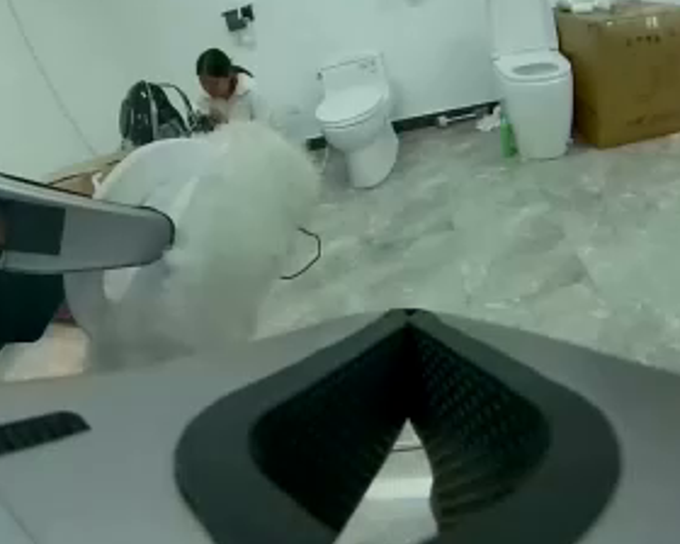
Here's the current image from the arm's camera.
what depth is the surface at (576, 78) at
Approximately 136.6 cm.
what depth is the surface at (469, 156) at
Approximately 174.7 cm.
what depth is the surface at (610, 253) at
Approximately 100.5 cm.
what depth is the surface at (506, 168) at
Approximately 155.9 cm.
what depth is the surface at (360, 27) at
Approximately 182.2 cm.
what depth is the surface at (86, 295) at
Approximately 17.4 cm.
